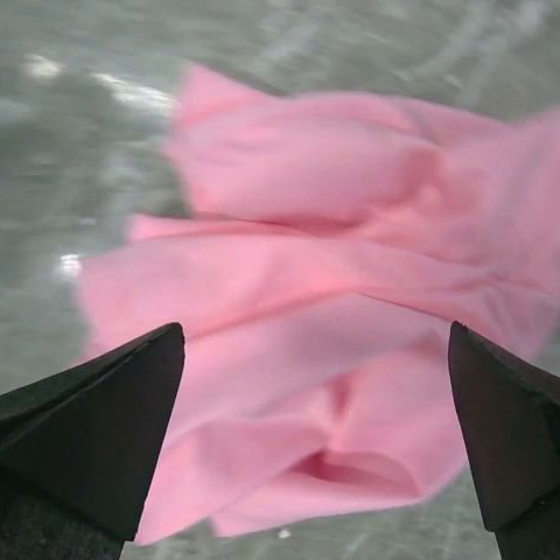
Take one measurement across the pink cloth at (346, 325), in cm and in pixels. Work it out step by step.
Actual size ~ 26.3 cm
Endpoints: (80, 295), (540, 347)
Size in pixels = sqrt((540 - 80)**2 + (347 - 295)**2) = 463 px
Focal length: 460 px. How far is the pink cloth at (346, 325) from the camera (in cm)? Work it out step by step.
Distance = focal length * actual size / size in pixels = 460 * 26.3 / 463 = 26.1 cm
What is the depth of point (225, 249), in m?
0.239
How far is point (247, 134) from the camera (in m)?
0.245
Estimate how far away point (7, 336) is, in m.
0.286
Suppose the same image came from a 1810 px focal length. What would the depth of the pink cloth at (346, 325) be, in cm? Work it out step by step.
Distance = focal length * actual size / size in pixels = 1810 * 26.3 / 463 = 102.8 cm
